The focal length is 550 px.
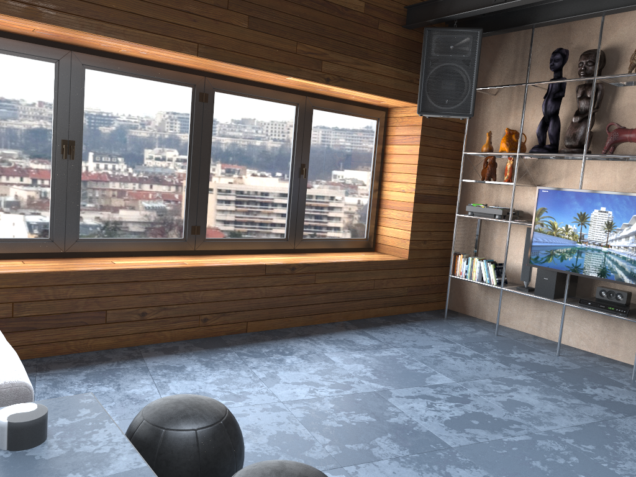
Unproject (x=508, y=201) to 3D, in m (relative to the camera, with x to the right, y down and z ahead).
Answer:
(1.76, -0.33, 5.09)

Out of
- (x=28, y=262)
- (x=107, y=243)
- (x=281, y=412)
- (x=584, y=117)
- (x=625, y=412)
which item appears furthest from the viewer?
(x=584, y=117)

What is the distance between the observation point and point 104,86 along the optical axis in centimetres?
380

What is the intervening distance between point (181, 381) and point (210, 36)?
7.38ft

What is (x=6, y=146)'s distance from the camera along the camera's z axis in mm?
3494

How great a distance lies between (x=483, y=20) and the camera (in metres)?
4.78

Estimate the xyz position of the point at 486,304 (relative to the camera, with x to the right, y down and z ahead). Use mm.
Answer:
(1610, 639, 5278)

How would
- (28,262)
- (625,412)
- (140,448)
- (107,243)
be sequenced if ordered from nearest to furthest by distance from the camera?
1. (140,448)
2. (625,412)
3. (28,262)
4. (107,243)

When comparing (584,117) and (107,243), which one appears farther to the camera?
(584,117)

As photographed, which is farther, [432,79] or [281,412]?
[432,79]

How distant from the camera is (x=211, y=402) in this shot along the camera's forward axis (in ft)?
6.02

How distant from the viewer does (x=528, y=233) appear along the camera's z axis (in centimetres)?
462

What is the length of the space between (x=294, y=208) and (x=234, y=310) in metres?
1.18

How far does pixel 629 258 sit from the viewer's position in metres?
3.79

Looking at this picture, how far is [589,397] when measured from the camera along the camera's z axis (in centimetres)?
345

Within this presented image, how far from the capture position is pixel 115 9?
3.34 meters

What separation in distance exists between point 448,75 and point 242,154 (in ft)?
6.35

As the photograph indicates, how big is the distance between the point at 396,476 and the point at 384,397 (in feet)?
2.81

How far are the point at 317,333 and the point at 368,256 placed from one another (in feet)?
3.50

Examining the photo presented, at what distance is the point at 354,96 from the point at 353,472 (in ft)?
11.0

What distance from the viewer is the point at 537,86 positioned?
191 inches

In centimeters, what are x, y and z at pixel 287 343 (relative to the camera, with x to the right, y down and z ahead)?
(-22, 78, 403)

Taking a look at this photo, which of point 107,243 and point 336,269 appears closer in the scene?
point 107,243
